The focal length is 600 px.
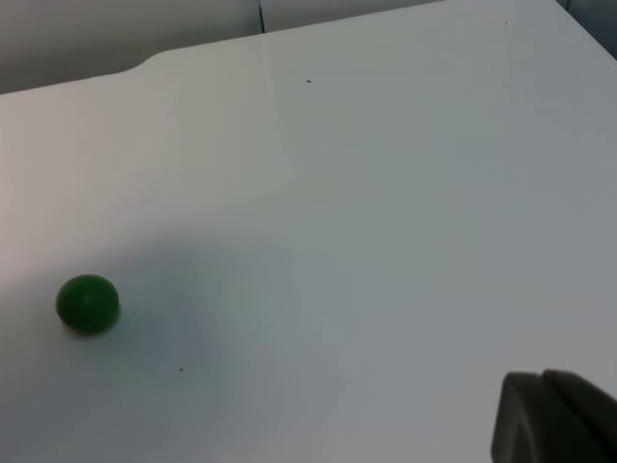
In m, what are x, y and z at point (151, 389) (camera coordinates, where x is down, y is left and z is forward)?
(0.113, 0.112, 0.432)

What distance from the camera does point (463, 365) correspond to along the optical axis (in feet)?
1.396

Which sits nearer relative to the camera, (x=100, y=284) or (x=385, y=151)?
(x=100, y=284)

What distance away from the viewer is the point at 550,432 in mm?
93

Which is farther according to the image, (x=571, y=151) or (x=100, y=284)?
(x=571, y=151)

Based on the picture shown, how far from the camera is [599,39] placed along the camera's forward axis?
81.8cm

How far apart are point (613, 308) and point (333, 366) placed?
0.693 ft

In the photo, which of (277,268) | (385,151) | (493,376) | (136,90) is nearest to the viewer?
(493,376)

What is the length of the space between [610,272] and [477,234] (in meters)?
0.103

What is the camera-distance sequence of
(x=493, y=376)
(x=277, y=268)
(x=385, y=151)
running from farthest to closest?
1. (x=385, y=151)
2. (x=277, y=268)
3. (x=493, y=376)

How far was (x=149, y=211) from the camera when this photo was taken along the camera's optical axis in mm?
557

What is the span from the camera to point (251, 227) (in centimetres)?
53.3

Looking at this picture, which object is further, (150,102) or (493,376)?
(150,102)

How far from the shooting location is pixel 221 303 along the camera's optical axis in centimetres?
47.9

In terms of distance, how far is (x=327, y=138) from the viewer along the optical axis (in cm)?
60.7

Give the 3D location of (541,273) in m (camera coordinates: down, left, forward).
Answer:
(0.033, -0.182, 0.474)

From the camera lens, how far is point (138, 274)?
0.506 m

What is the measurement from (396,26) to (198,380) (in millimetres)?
502

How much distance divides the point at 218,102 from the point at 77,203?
0.615ft

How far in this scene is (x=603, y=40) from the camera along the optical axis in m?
0.810

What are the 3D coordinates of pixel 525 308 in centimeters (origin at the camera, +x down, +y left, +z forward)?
(5.8, -16.2, 45.4)

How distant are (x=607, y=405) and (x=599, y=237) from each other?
0.434 meters

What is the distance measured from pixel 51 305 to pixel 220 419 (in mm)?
180
